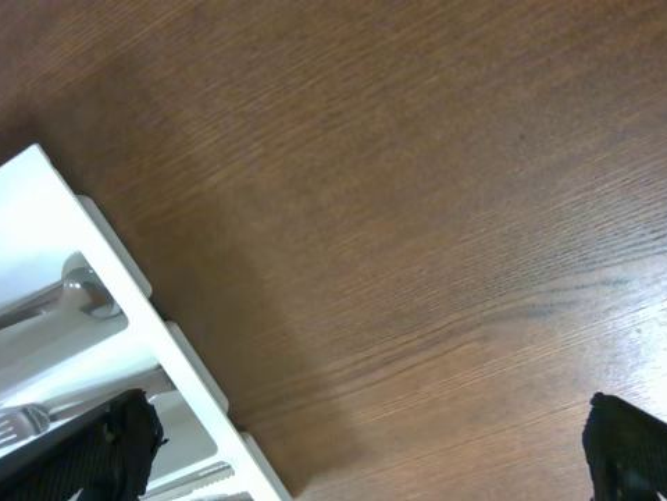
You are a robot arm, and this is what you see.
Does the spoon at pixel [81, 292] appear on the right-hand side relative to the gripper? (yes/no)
No.
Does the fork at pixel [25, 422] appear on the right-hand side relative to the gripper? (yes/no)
No.
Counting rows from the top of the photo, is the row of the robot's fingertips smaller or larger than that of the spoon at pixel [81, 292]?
Larger.
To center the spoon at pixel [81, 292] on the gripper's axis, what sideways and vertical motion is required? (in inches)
Left by 8.2 in / down by 3.6 in.
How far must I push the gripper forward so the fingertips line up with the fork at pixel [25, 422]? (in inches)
Approx. 7.1 in.
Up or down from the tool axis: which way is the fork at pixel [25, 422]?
Down.
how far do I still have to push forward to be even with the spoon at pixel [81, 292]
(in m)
Approx. 0.206 m.
